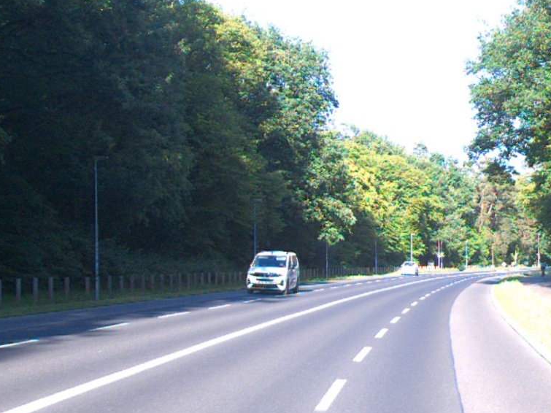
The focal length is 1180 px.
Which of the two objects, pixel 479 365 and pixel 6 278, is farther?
pixel 6 278

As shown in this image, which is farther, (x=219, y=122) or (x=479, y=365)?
(x=219, y=122)

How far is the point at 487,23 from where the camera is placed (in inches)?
2483

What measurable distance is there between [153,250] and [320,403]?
56.9 m

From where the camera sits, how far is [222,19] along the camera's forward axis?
72505mm

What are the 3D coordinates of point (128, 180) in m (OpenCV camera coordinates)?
(-6.17, -1.03, 51.79)

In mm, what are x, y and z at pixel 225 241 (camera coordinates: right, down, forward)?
(-3235, 2178, 79088)

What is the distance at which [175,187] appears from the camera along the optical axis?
61943 mm

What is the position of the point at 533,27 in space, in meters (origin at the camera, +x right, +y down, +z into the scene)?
(12.74, -8.55, 57.91)

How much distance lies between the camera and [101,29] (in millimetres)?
39655

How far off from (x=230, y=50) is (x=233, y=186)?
844 cm

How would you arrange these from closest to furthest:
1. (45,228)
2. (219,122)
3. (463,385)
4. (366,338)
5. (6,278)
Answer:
(463,385)
(366,338)
(6,278)
(45,228)
(219,122)

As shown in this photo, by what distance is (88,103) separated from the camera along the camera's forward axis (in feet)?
143

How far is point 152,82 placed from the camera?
43135 millimetres

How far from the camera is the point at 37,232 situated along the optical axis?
46.0m

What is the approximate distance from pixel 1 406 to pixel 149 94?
3089 cm

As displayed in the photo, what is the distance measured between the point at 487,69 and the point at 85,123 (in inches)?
910

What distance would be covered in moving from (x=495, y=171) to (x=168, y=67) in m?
30.9

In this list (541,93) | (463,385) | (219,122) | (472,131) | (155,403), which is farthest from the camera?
(219,122)

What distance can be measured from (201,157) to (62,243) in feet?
66.0

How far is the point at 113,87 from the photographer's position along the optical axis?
39423 millimetres

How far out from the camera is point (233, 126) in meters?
69.9
